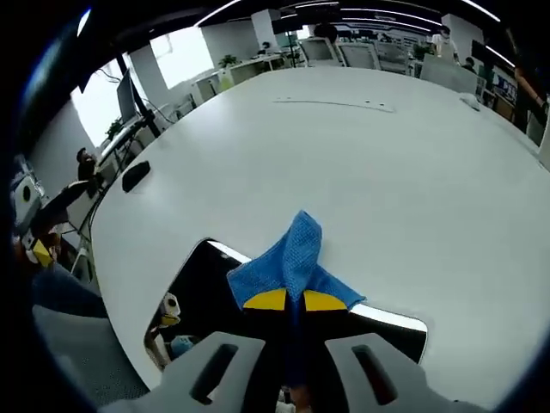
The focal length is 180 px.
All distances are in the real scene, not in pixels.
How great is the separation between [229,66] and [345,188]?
408.2 centimetres

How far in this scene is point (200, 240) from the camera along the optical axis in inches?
7.16

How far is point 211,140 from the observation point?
34.9 cm

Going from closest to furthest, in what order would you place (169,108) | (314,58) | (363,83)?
1. (363,83)
2. (314,58)
3. (169,108)

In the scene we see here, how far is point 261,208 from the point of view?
0.643 ft

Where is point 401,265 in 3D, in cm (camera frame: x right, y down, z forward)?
(10.0, 4.8, 12.4)

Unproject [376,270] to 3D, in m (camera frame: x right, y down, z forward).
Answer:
(0.076, 0.051, 0.128)

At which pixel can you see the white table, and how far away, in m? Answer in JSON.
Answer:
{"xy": [344, 155], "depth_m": 0.227}

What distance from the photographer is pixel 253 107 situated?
433 millimetres

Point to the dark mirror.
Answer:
(202,284)

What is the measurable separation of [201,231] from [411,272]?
0.718ft

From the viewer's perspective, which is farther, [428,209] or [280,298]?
[428,209]

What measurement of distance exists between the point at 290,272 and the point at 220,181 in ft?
0.62

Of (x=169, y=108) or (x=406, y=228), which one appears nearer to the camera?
(x=406, y=228)

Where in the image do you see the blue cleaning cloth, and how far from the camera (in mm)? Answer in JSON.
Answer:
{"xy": [292, 258], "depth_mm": 103}

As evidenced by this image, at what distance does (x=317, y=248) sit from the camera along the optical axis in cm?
11.1

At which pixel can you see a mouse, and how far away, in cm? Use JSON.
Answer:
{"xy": [136, 175], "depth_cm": 33.6}

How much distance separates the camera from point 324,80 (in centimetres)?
53.2

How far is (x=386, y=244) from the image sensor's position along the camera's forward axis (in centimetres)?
14.0

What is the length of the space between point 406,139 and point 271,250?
0.28 m

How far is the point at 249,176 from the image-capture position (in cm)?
23.7
